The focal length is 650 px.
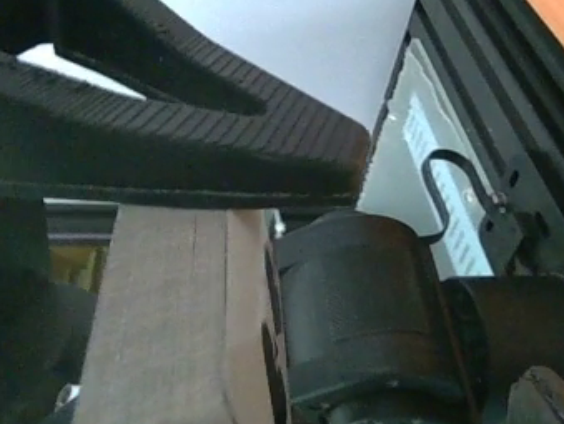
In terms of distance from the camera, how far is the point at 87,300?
0.535ft

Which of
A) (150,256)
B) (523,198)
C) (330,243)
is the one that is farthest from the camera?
(523,198)

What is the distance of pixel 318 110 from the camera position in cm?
9.5

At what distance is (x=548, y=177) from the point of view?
0.311 m

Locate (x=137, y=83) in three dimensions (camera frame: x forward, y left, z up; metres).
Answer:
(0.107, 0.023, 0.021)

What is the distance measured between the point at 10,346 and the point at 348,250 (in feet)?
0.416

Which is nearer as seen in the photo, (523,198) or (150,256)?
(150,256)

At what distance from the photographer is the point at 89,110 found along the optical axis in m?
0.078

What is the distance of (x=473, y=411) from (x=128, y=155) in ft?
0.650

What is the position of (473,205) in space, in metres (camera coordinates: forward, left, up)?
(0.384, -0.115, 0.004)

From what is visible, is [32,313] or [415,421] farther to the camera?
[415,421]

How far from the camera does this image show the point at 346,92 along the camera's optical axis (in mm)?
559

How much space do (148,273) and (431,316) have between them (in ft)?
0.589

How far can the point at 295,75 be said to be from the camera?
0.541 metres

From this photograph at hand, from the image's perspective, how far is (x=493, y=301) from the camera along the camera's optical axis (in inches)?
10.16

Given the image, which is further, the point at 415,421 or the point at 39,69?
the point at 415,421

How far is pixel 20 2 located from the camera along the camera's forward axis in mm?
106

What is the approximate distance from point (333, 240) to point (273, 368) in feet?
0.578

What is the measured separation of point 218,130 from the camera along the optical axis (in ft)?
0.270

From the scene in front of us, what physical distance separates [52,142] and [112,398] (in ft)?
0.111

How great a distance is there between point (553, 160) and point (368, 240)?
130 mm

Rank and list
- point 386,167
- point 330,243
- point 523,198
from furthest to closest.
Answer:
1. point 386,167
2. point 523,198
3. point 330,243

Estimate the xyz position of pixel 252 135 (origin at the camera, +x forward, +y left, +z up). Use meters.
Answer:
(0.084, 0.004, 0.010)
